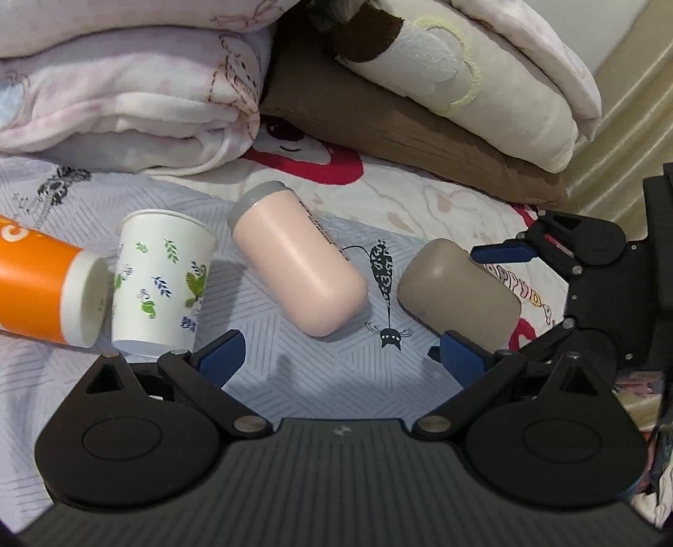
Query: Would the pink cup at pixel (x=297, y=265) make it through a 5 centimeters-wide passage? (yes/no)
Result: no
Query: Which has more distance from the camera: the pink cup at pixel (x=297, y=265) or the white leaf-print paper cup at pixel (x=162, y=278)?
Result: pink cup
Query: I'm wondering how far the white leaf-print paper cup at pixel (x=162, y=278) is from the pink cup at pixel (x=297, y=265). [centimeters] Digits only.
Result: 9.1
